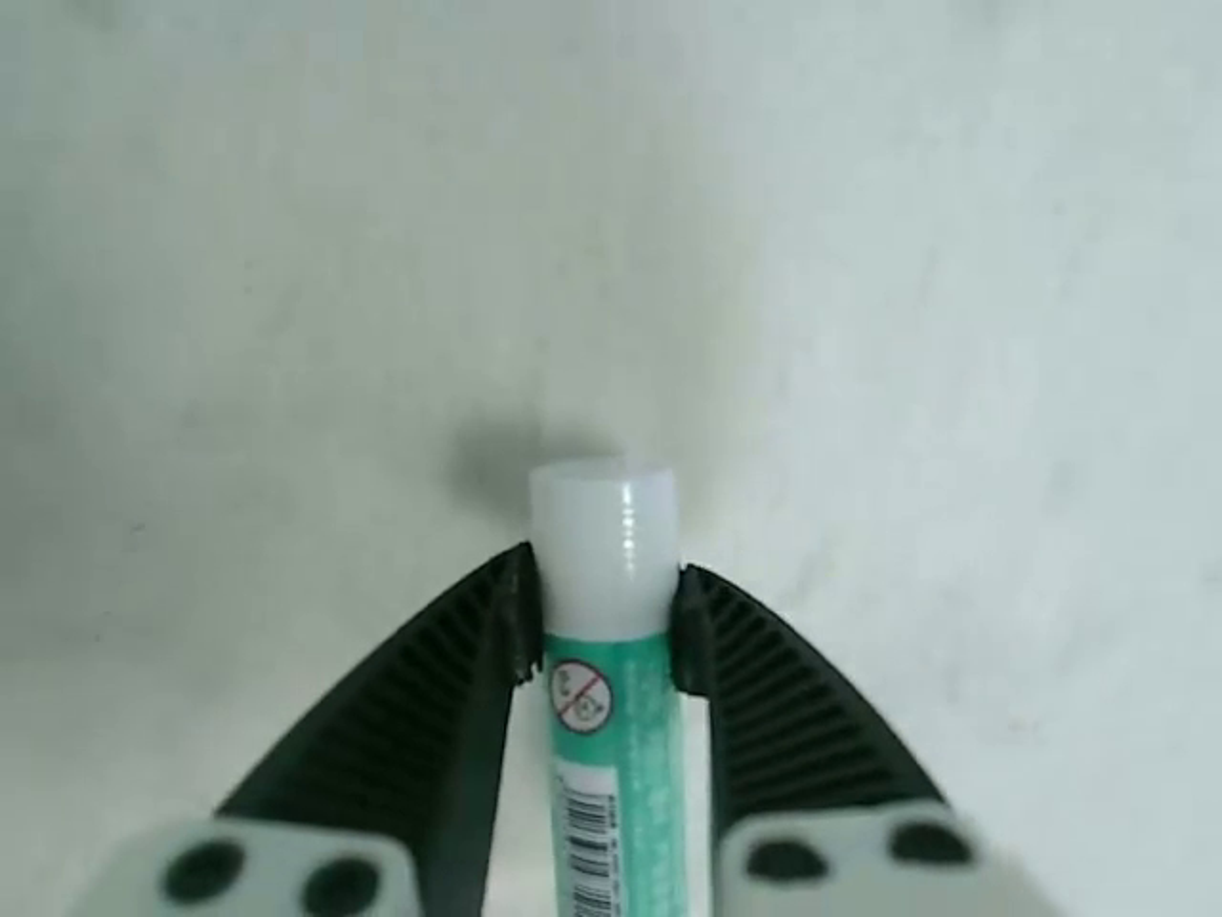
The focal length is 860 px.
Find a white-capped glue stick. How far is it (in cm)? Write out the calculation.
Location: (602, 526)
Edges: (548, 689), (672, 687)
Size in pixels = √((672 - 548)² + (689 - 687)²) = 124 px
Actual size ≈ 1.9 cm
Distance from the camera = focal length × actual size / size in pixels = 860 × 1.9 / 124 = 13.2 cm
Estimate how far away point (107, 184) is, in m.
0.12
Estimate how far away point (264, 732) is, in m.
0.15
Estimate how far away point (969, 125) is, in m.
0.13
